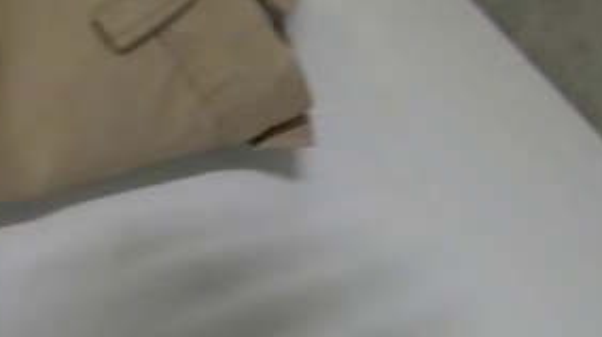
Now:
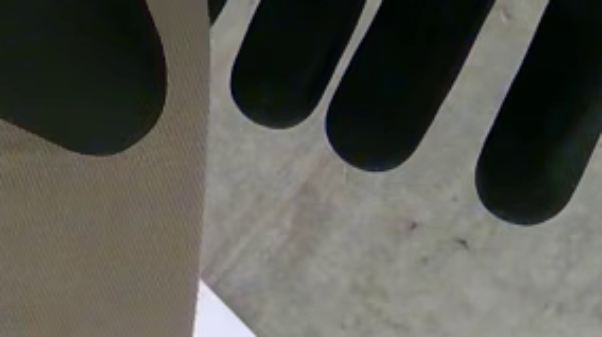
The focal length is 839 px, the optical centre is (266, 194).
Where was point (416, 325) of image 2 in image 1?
out of view
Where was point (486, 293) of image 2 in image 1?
out of view
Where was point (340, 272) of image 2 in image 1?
out of view
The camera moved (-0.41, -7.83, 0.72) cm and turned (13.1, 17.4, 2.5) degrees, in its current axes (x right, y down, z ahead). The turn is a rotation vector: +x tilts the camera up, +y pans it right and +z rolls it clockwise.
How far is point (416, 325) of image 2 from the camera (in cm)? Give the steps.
Same point in image 1: out of view, so can't triangulate
Estimated depth ≈ 63.7 cm
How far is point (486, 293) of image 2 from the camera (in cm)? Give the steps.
Same point in image 1: out of view, so can't triangulate
Estimated depth ≈ 61.6 cm
